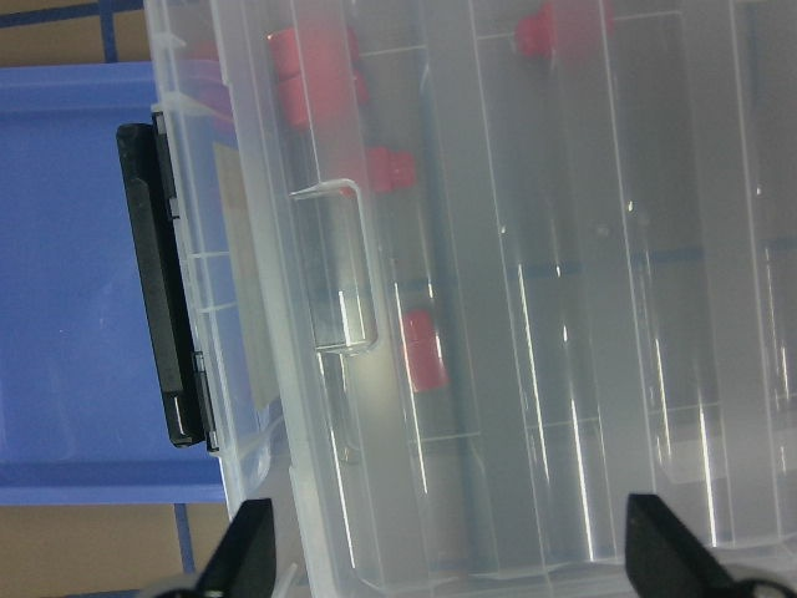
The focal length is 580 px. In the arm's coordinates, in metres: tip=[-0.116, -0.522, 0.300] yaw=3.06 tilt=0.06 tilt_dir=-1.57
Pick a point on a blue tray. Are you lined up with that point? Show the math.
Blue tray: at (84, 439)
Where the gripper would land: (422, 352)
Error right in the picture ≈ -0.278 m
Error up in the picture ≈ -0.069 m
Picture right, in the arm's axes = (cos(yaw), sin(yaw)) = (cos(3.06), sin(3.06)) = (-0.997, 0.082)
Picture up, in the arm's axes = (-sin(yaw), cos(yaw)) = (-0.082, -0.997)
Move = error right * picture right + error up * picture up = -0.278 * (-0.997, 0.082) + (-0.069) * (-0.082, -0.997) = (0.283, 0.046) m
Goal = tip + move = (-0.116, -0.522) + (0.283, 0.046) = (0.167, -0.476) m
Distance to move = sqrt(0.283^2 + 0.046^2) = 0.287 m
Lined up (within 0.02 m)? 0.287 >= 0.02, so no
